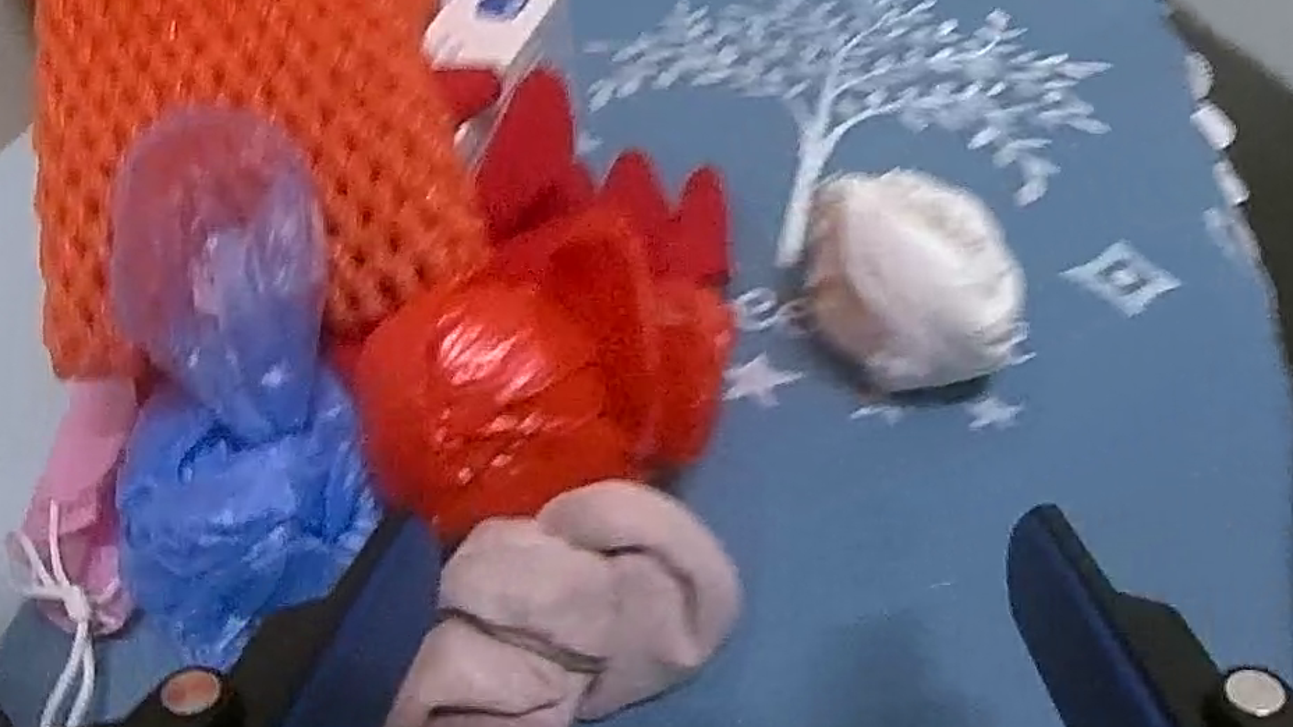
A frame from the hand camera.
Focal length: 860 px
Point to the blue plastic bag. Don't guess: give "absent" if it isn't shown.

(236, 449)

The pale pink wad — depth (m)? Just the number. Don't guess: give "absent" if it isn't shown.

0.125

Point to a white paper ball. Don't guess: give "absent" if it isn't shown.

(918, 282)

